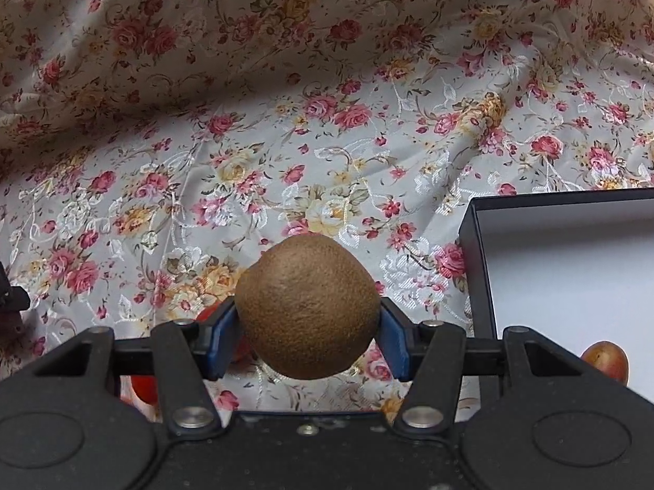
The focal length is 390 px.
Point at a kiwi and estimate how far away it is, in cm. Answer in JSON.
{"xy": [306, 302], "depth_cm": 10.7}
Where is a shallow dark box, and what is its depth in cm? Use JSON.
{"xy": [621, 267], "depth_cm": 20.1}
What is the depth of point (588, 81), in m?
0.30
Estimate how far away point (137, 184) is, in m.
0.29
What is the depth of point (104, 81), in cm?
30.6
